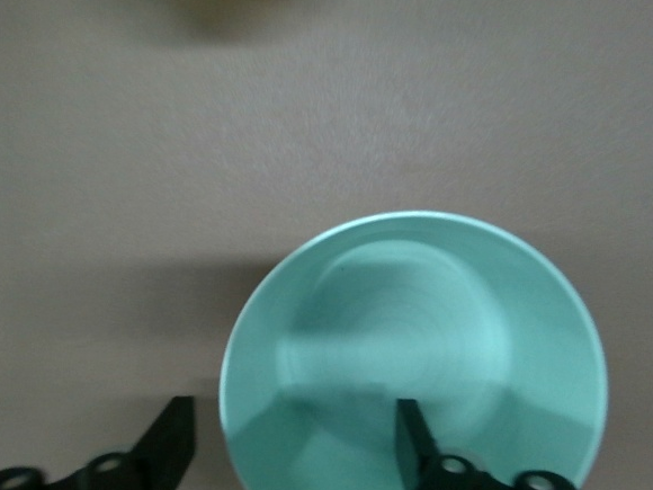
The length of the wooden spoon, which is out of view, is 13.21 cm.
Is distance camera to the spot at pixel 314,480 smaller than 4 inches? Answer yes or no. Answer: no
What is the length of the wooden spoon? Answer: 13.21 cm
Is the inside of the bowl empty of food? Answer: Yes, no food in it.
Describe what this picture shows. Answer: A light teal round bowl sits on a plain greyish-beige surface, with two black gripper fingers at the bottom edge and soft shadows around.
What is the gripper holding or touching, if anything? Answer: One finger of the open gripper reaches over the bowl, but it doesn't appear to be gripping anything.
